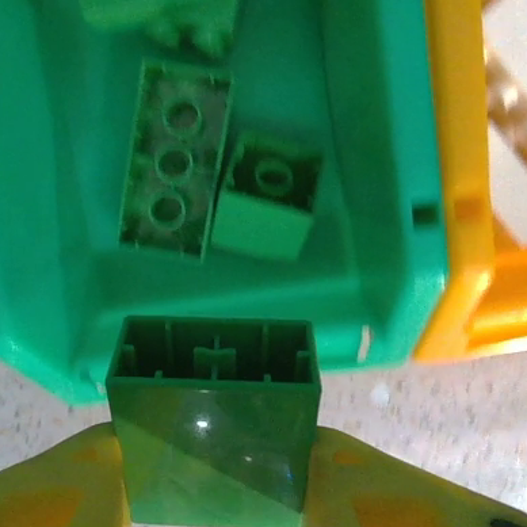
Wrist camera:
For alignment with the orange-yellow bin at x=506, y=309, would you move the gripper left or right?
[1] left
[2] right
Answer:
2
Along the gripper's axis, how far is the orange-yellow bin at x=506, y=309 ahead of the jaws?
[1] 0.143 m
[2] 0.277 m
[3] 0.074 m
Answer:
3
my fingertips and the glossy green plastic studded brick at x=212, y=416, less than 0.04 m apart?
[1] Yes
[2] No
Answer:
1
